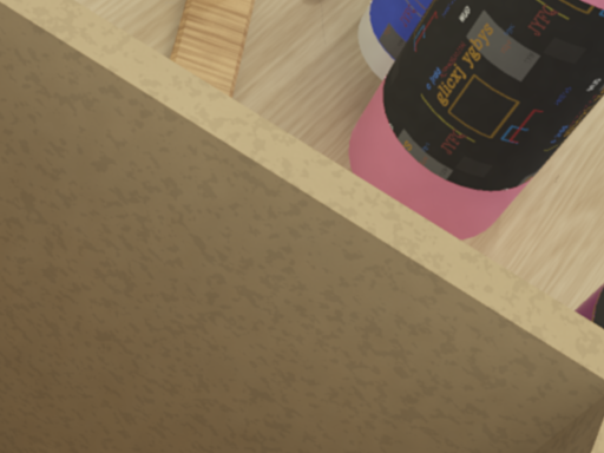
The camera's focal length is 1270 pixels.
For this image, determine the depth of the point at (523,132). ~49.2 centimeters
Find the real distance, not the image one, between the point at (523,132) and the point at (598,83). ~3.5 centimeters
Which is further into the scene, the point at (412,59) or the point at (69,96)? the point at (412,59)
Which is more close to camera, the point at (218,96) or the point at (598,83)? the point at (218,96)
